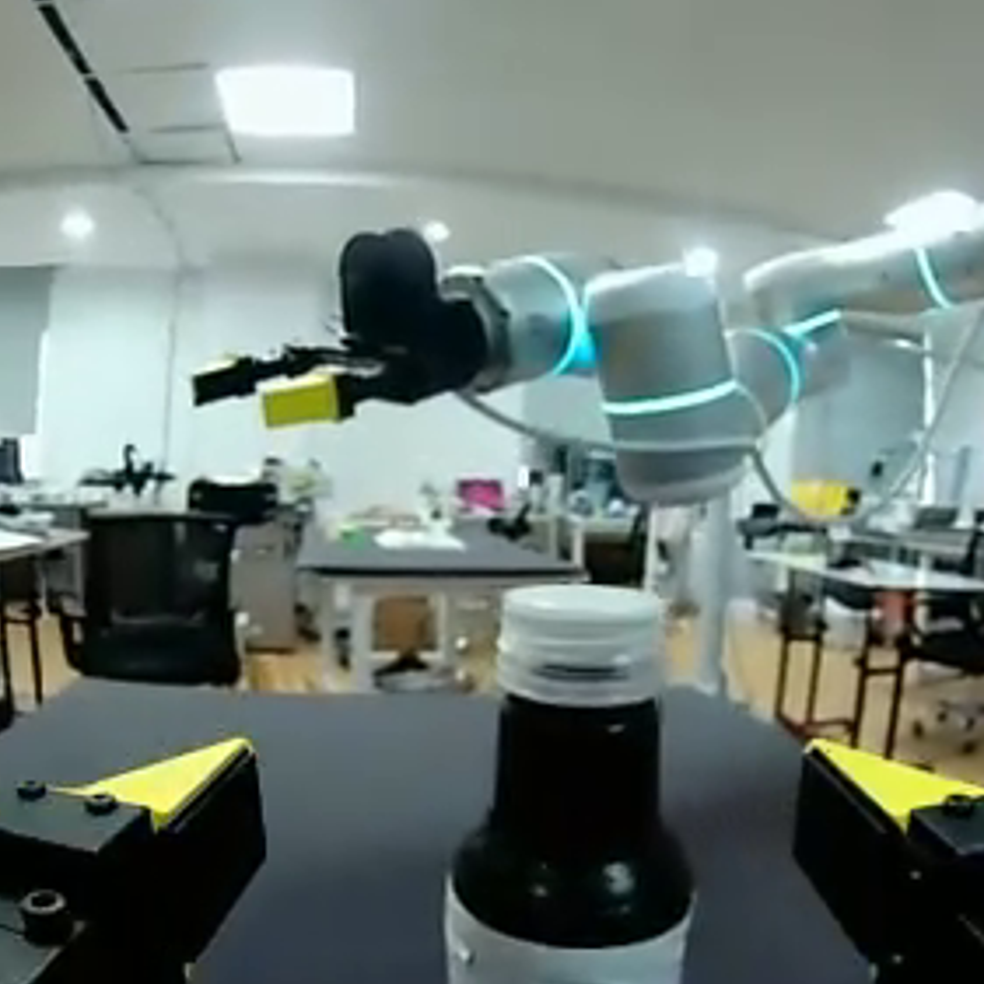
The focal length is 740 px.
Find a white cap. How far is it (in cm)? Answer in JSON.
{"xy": [579, 646], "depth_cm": 14.7}
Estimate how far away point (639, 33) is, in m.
1.82
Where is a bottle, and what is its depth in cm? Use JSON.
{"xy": [572, 884], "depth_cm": 13.6}
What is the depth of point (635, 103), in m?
2.20
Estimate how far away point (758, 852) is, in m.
0.40
